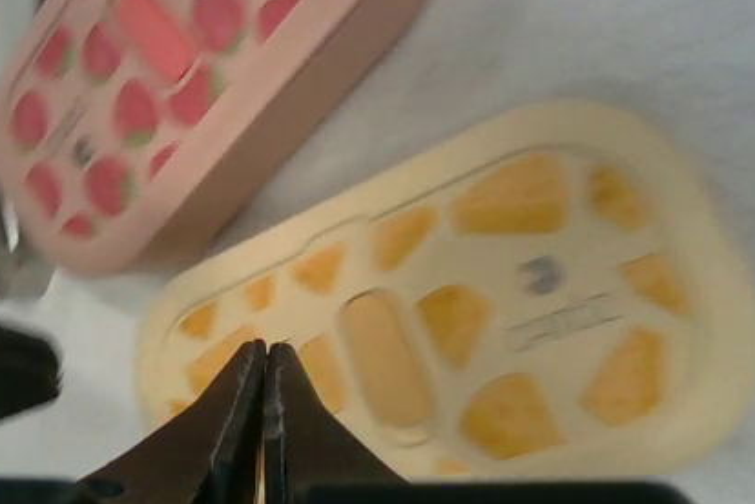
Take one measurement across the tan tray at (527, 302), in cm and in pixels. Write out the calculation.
True span ≈ 17.2 cm
Edges: (166, 289), (752, 289)
Span in the image = 752 - 166 = 586 px
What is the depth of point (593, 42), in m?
0.228
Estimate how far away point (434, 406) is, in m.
0.203
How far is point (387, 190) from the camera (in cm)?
20.8
